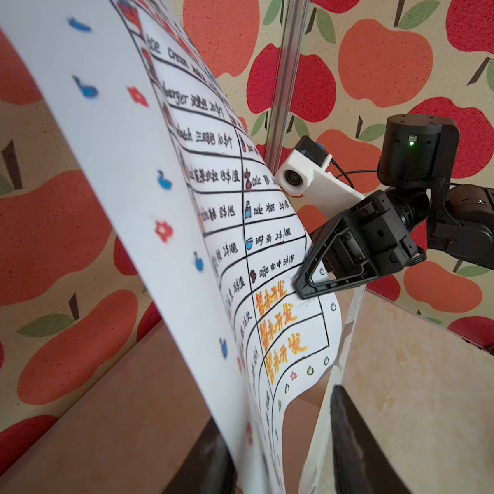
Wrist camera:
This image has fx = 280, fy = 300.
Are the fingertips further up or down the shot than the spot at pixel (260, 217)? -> Down
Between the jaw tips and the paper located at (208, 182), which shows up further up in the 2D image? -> The paper located at (208, 182)
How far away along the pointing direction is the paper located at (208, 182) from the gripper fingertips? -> Around 65 mm
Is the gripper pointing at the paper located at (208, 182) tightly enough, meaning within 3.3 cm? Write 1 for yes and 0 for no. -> 0
